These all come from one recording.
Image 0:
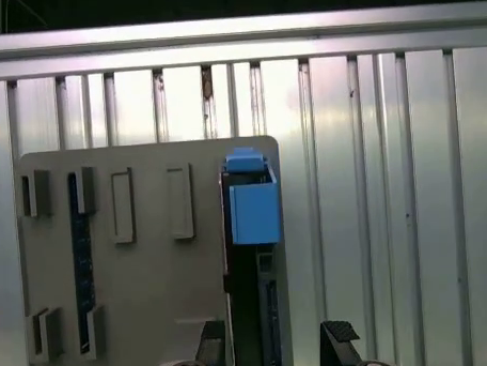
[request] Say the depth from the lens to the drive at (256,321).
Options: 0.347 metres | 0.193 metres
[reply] 0.193 metres
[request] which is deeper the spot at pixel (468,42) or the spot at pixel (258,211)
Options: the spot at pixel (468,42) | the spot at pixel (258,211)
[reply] the spot at pixel (468,42)
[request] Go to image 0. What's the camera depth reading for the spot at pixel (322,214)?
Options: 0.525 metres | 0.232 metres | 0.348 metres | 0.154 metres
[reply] 0.348 metres
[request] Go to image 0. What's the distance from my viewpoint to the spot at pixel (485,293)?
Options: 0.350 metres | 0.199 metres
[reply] 0.350 metres
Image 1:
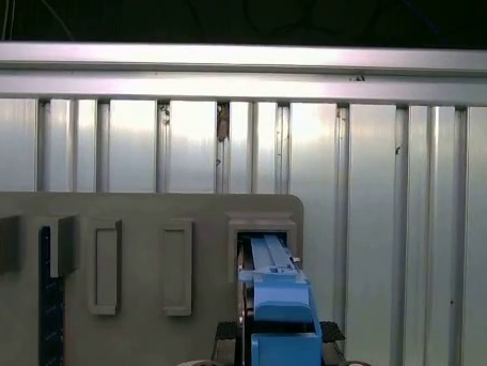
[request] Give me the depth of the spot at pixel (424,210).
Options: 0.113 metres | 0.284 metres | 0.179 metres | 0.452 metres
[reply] 0.284 metres
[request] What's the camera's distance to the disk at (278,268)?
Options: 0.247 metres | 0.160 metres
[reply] 0.160 metres
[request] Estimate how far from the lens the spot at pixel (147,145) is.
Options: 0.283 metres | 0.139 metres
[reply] 0.283 metres
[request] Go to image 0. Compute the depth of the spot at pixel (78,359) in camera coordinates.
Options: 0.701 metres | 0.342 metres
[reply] 0.342 metres
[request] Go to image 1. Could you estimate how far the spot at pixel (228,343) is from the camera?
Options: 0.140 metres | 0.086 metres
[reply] 0.140 metres
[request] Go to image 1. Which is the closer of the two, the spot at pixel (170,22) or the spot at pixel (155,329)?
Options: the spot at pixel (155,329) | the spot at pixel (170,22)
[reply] the spot at pixel (155,329)
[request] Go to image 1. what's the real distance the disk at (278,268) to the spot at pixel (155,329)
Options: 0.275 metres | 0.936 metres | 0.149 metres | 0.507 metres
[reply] 0.149 metres
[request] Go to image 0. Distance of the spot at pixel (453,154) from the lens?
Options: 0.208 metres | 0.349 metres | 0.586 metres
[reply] 0.349 metres
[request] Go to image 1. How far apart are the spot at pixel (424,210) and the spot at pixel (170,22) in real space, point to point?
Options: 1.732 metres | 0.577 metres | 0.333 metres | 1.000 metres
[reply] 1.000 metres
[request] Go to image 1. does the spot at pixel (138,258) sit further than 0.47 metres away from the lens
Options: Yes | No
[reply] No
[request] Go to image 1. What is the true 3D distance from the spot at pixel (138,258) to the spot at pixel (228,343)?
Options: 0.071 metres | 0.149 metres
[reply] 0.149 metres
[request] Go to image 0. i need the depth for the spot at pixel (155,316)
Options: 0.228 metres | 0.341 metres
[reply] 0.341 metres
